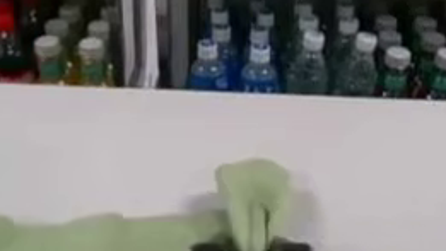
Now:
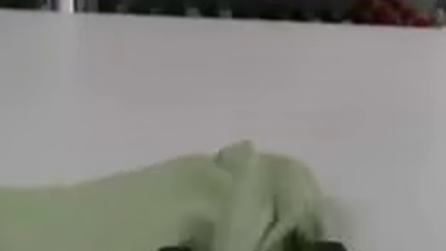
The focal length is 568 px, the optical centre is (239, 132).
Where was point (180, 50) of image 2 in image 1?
[317, 202]
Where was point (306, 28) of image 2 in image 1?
out of view
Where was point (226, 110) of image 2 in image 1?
out of view
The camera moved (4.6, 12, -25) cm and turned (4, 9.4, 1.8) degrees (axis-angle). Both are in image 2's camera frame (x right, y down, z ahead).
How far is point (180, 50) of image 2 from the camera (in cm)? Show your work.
In image 1: (317, 202)
Lens distortion: small
Corrected for the turn = (317, 202) rotated by (-4, -9.4, -1.8) degrees = (226, 241)
Parallax in y = 241 - 50 = 191 px
Pixels from centre = 241 - 132 = 109 px
Depth = (focal length × move down - pixels from centre × move ahead) / parallax = (568 × 12 - 109 × (-25)) / 191 = (6816 - (-2725)) / 191 = 9541 / 191 = 50.0 cm
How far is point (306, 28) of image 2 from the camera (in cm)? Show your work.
In image 1: out of view, so can't triangulate
Depth by eye ≈ 58.4 cm
